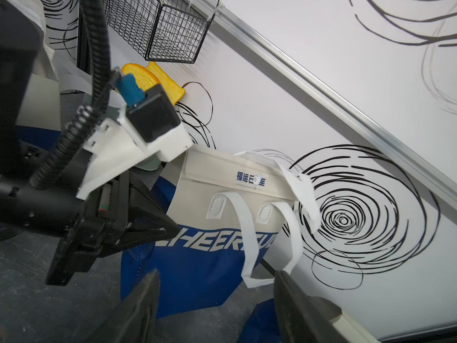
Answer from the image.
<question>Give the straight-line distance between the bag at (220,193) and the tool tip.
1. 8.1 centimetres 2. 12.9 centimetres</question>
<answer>2. 12.9 centimetres</answer>
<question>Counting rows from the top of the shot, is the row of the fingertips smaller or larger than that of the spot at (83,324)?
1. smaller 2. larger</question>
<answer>1. smaller</answer>
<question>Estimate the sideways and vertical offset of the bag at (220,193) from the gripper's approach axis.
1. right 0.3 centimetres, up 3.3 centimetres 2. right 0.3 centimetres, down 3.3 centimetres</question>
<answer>2. right 0.3 centimetres, down 3.3 centimetres</answer>
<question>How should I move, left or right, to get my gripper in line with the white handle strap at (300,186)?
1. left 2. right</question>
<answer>2. right</answer>
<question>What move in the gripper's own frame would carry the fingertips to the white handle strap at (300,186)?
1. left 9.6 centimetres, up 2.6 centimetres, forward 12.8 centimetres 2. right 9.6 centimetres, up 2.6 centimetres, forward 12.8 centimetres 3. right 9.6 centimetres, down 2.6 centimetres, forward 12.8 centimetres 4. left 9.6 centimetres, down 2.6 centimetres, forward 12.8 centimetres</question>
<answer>3. right 9.6 centimetres, down 2.6 centimetres, forward 12.8 centimetres</answer>
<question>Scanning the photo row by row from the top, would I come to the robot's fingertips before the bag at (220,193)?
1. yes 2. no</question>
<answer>2. no</answer>
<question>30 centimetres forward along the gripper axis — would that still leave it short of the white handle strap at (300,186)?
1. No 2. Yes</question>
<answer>1. No</answer>
